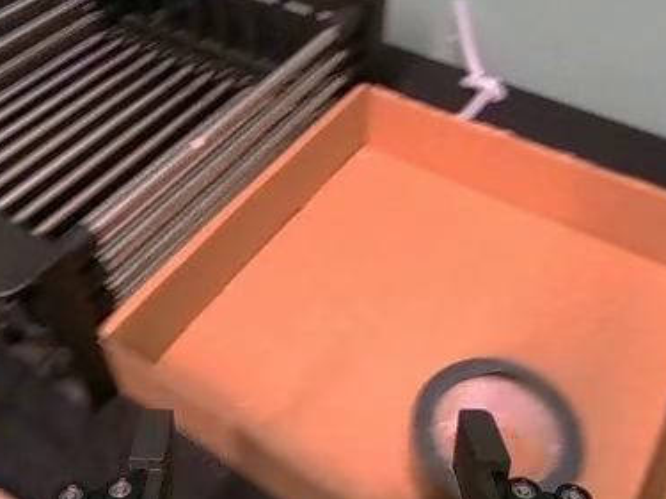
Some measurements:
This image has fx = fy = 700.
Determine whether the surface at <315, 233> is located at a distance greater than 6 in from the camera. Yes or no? Yes.
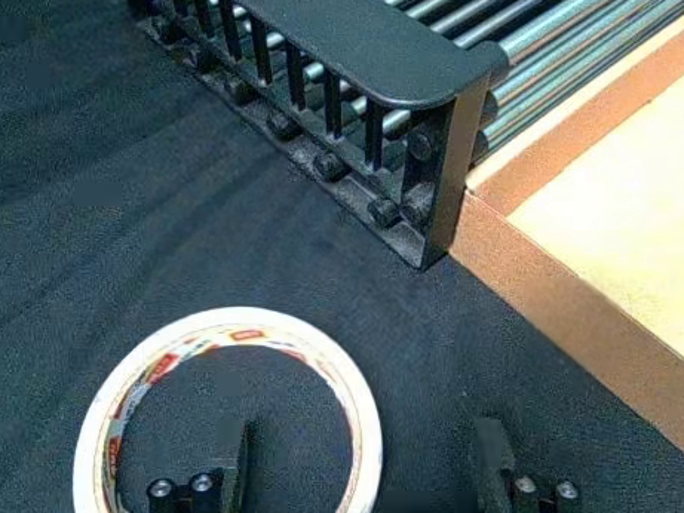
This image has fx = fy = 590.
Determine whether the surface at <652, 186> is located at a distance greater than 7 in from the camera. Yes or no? Yes.
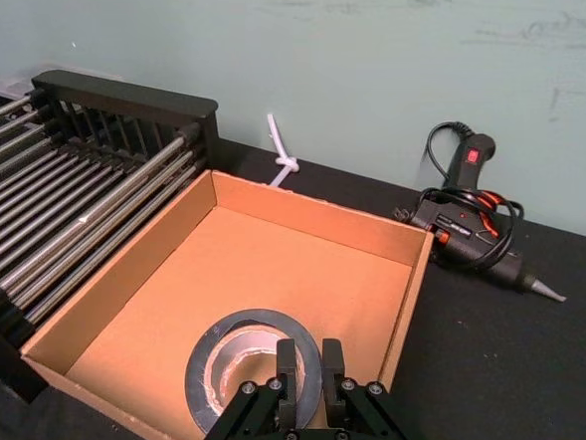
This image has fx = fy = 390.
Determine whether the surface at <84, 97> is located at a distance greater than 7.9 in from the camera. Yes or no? Yes.
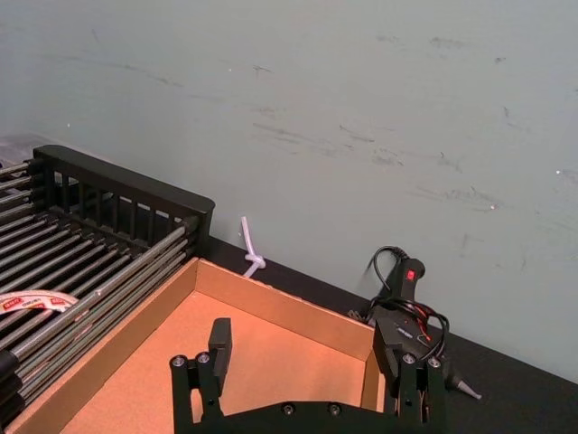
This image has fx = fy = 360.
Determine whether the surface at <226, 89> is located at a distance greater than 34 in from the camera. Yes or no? No.
